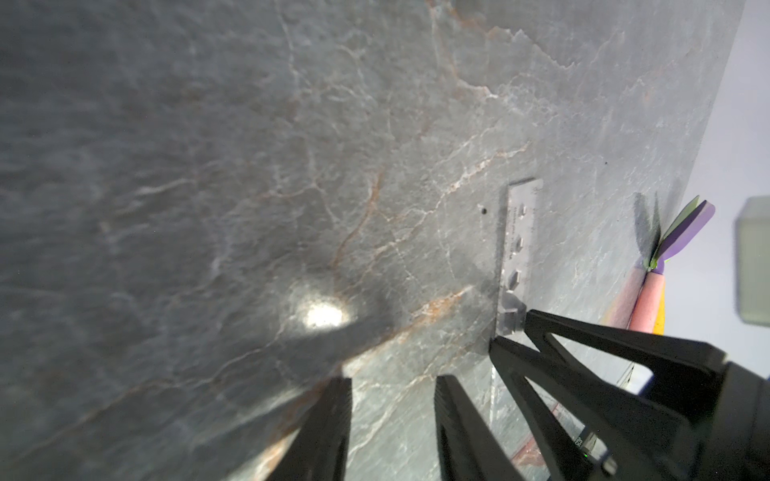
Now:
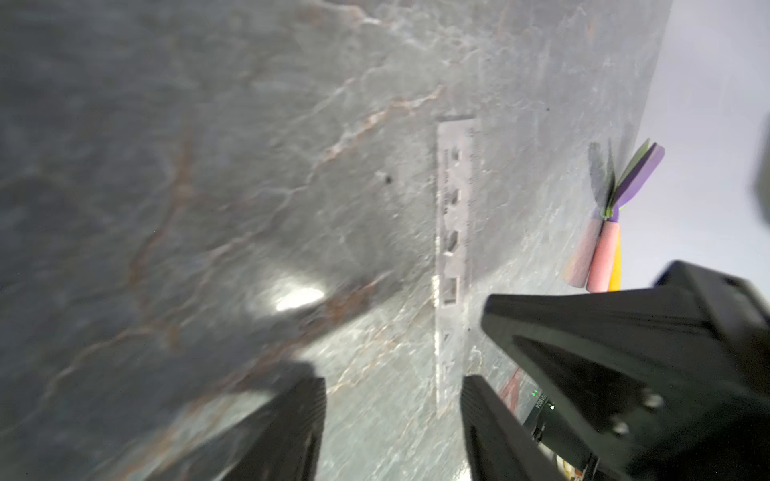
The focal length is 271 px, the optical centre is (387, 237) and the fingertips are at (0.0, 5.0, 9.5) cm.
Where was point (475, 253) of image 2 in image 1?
[534, 283]
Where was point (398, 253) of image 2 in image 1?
[480, 272]
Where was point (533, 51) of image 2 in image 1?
[599, 115]
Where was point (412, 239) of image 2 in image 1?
[491, 261]
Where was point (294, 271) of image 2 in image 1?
[415, 273]
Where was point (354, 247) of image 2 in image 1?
[454, 261]
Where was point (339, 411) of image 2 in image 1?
[419, 400]
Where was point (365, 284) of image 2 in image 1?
[455, 293]
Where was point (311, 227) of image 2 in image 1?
[432, 241]
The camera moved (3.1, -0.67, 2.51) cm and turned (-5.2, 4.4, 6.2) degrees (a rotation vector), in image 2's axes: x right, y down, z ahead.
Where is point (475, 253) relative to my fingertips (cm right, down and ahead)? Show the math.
Match in image 1: (534, 283)
Lens distortion: small
Without the rotation = (534, 283) rotated by (5.2, -4.4, -6.2) degrees = (510, 243)
Disparity in x = 510 - 475 = 35 px
Pixels from centre = 510 - 387 = 123 px
Depth = (focal length · move right - pixels from centre · move ahead) / disparity = (271 · 3.1 - 123 · 2.51) / 35 = (840.1 - 308.73) / 35 = 531.37 / 35 = 15.2 cm
Right of the camera = (x - centre x) · depth / focal length = (475 - 387) · 15.2 / 271 = 4.9 cm
Down from the camera = (y - centre y) · depth / focal length = (253 - 237) · 15.2 / 271 = 0.9 cm
Offset = (right, down, depth) - fingertips = (4.9, 0.9, 15.2) - (0.0, 5.0, 9.5) = (4.9, -4.1, 5.7) cm
Between the fingers? no
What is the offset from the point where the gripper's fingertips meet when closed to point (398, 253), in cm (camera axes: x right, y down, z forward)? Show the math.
Match in image 1: (480, 272)
Lens distortion: small
Without the rotation = (480, 272) rotated by (5.2, -4.4, -6.2) degrees = (459, 238)
Disparity in x = 459 - 398 = 61 px
Pixels from centre = 459 - 387 = 72 px
Depth = (focal length · move right - pixels from centre · move ahead) / disparity = (271 · 3.1 - 72 · 2.51) / 61 = (840.1 - 180.72) / 61 = 659.38 / 61 = 10.8 cm
Right of the camera = (x - centre x) · depth / focal length = (398 - 387) · 10.8 / 271 = 0.4 cm
Down from the camera = (y - centre y) · depth / focal length = (253 - 237) · 10.8 / 271 = 0.6 cm
Offset = (right, down, depth) - fingertips = (0.4, 0.6, 10.8) - (0.0, 5.0, 9.5) = (0.4, -4.4, 1.3) cm
Between the fingers? no
